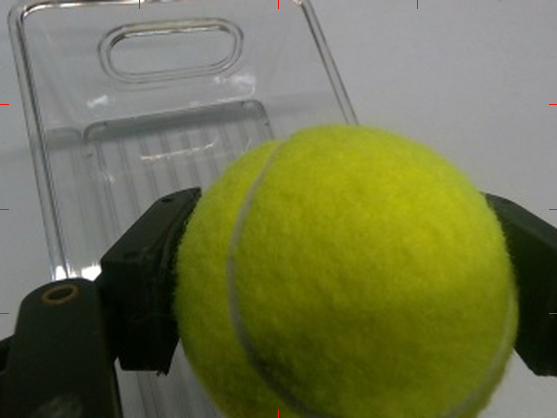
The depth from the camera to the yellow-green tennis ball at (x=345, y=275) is 6.0 centimetres.
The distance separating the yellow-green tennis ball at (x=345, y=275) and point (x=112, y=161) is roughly 15.9 centimetres.
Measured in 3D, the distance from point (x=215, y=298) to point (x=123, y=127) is 15.2 centimetres.
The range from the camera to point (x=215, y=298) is 6.6 centimetres.
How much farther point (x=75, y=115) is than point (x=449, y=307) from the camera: 12.5 centimetres.
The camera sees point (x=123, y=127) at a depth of 19.1 centimetres.
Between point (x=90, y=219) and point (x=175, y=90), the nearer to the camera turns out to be point (x=90, y=219).
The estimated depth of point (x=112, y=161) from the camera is 18.5 centimetres.
